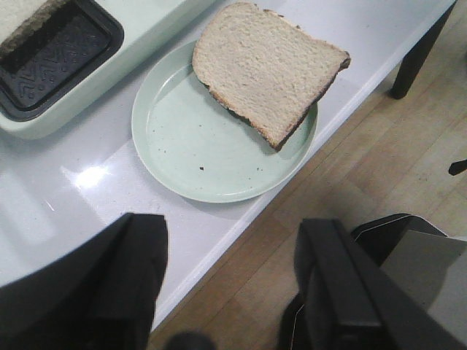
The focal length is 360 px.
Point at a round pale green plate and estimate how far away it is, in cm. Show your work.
Position in the image: (200, 151)
Opposite edges: (137, 92), (291, 173)
Apparent span = √((291 − 137)² + (173 − 92)²) = 174 px
True span ≈ 17.7 cm
Depth = focal length × true span / apparent span = 360 × 17.7 / 174 = 36.6 cm
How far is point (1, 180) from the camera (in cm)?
37.7
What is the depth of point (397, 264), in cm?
76.4
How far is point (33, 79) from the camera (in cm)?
34.6
